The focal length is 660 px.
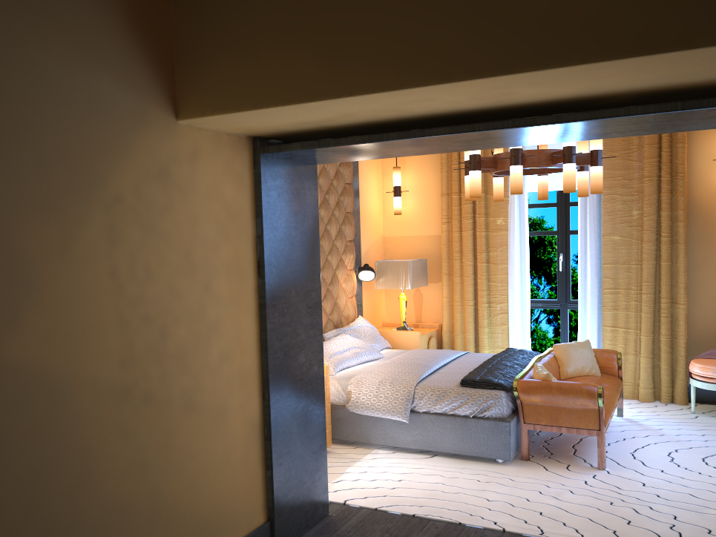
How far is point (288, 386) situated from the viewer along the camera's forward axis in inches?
140

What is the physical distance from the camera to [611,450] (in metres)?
4.95

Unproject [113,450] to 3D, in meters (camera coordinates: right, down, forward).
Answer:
(-0.94, 0.70, 2.52)

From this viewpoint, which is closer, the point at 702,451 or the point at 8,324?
the point at 8,324

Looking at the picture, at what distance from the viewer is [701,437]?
5187 millimetres

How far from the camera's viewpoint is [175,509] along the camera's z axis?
2.82 metres

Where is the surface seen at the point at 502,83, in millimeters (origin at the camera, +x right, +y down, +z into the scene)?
(512, -654, 2345)

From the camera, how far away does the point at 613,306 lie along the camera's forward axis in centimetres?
650

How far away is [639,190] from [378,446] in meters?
3.53

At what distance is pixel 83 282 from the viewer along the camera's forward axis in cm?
241

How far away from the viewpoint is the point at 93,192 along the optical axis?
246 cm

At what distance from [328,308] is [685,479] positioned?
3345mm

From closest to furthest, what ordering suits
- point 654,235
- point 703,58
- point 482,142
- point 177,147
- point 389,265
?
point 703,58 → point 177,147 → point 482,142 → point 654,235 → point 389,265

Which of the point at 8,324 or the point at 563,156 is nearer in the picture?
the point at 8,324

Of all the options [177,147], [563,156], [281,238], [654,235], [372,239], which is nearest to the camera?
[177,147]

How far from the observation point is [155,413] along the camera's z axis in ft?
8.94

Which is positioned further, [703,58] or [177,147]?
[177,147]

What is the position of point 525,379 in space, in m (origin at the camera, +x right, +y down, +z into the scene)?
(1.23, 0.81, 4.78)

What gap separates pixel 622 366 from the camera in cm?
648

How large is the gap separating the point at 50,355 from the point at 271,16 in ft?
5.01

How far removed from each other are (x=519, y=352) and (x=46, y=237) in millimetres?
4541

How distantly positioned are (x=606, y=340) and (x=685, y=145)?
1990mm

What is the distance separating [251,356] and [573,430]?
2.53m
